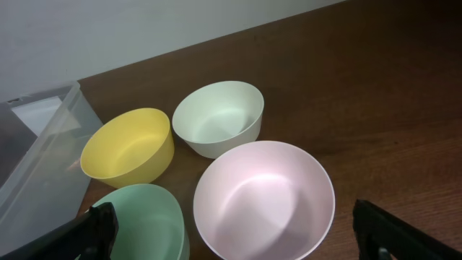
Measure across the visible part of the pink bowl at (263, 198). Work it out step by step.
Physical size ≈ 12.1 cm
Opposite edges: (193, 200), (335, 200)
Size in the image = 335 − 193 = 142 px
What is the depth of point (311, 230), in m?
0.21
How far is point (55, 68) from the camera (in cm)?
58.0
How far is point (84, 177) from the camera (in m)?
0.30
